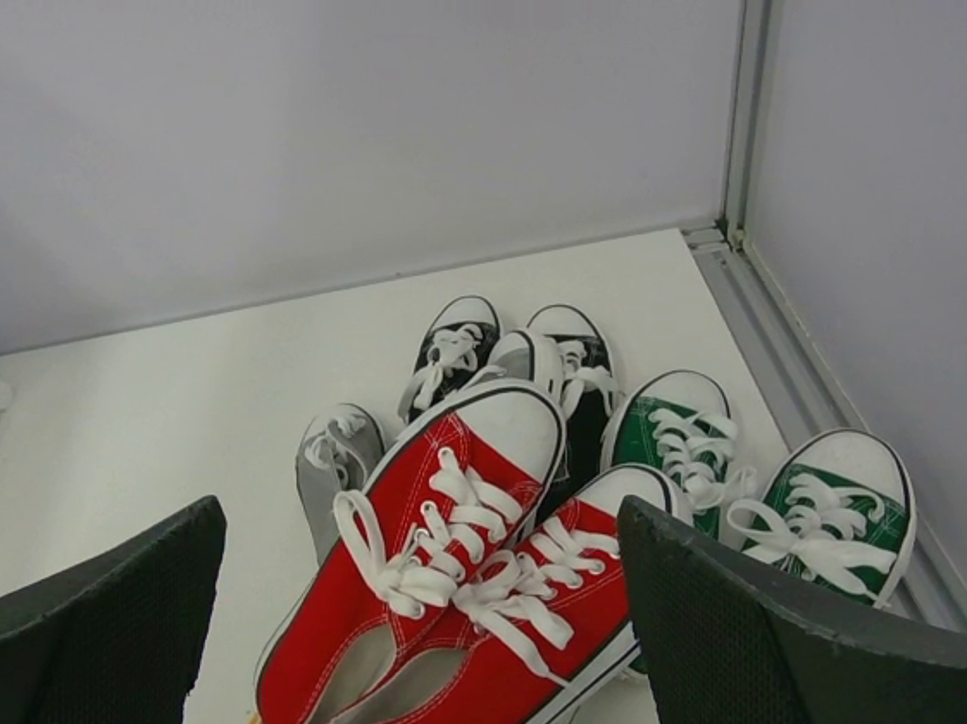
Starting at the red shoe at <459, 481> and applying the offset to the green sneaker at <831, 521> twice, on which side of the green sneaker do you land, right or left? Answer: Right
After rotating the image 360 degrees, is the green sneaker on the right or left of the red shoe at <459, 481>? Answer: Right
